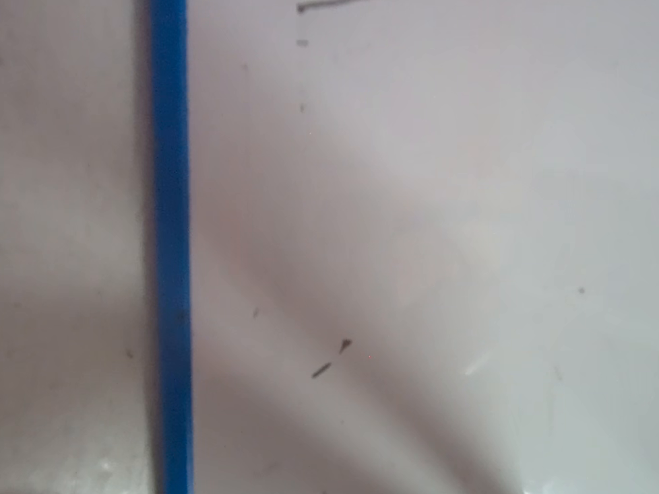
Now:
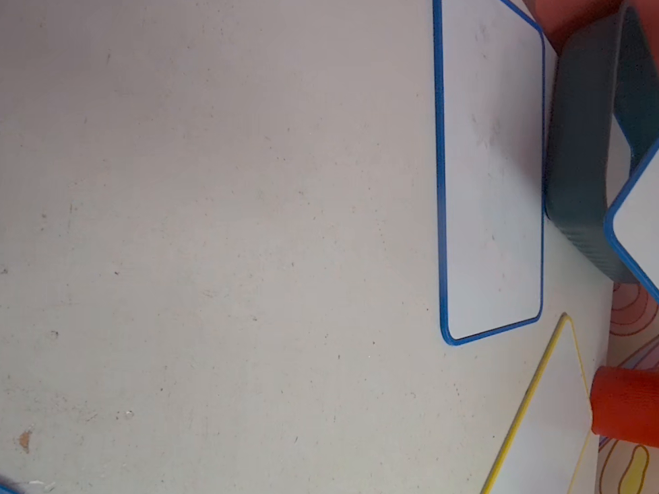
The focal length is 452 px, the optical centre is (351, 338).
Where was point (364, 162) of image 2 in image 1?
out of view
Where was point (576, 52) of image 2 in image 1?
out of view
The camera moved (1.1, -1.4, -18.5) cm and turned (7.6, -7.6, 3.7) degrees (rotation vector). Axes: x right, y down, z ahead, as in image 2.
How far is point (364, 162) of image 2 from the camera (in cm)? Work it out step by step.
In image 1: out of view, so can't triangulate
Depth ≈ 31.0 cm
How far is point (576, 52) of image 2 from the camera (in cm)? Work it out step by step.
In image 1: out of view, so can't triangulate
Depth ≈ 50.9 cm
